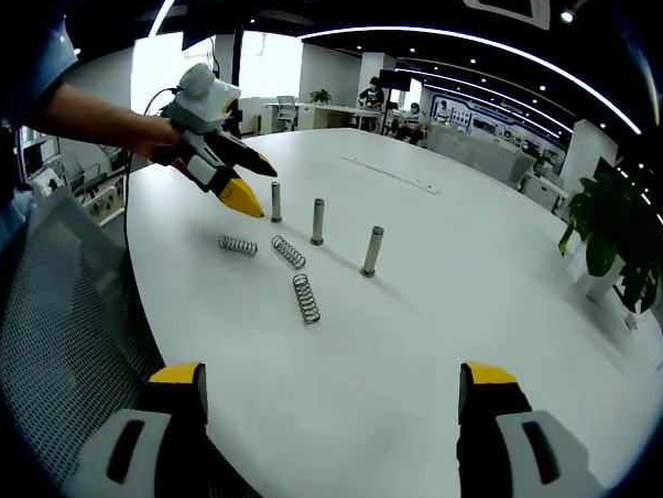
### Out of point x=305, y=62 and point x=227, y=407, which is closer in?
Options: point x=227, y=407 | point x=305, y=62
point x=227, y=407

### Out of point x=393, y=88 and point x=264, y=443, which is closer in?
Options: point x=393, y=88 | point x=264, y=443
point x=264, y=443

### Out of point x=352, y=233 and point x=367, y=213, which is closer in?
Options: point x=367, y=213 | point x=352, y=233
point x=352, y=233

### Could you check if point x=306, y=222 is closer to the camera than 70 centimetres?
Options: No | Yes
Yes

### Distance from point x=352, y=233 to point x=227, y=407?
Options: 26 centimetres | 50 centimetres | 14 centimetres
26 centimetres

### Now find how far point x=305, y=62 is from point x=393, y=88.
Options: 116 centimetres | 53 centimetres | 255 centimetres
255 centimetres

